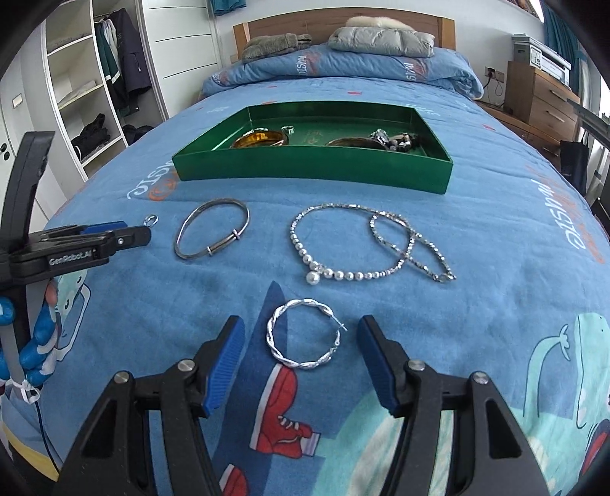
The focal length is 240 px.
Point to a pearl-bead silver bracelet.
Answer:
(342, 243)

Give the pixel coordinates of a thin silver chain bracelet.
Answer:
(413, 248)

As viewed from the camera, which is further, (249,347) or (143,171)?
(143,171)

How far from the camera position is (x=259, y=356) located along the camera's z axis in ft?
0.37

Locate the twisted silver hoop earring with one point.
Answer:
(303, 345)

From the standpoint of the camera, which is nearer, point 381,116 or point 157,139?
point 381,116

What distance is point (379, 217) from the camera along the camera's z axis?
0.557ft

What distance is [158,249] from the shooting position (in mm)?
180

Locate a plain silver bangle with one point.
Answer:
(211, 233)

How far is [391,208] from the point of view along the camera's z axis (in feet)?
0.58

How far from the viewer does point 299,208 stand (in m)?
0.18

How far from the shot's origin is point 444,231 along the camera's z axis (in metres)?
0.15

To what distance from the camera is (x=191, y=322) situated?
5.11 inches

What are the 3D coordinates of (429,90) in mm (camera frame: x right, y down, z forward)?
(528, -684, 676)

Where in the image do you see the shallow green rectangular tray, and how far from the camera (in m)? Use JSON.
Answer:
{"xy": [313, 168], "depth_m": 0.207}

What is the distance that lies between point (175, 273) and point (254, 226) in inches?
2.81

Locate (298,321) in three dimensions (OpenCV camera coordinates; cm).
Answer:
(-0.2, 3.5, 12.4)

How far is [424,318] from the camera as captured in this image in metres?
0.12

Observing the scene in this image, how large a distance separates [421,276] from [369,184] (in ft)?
0.34

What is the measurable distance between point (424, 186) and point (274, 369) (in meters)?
0.19

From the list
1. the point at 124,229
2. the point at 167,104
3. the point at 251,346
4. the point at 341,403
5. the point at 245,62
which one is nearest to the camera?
the point at 341,403

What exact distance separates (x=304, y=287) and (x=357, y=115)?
1.101 ft
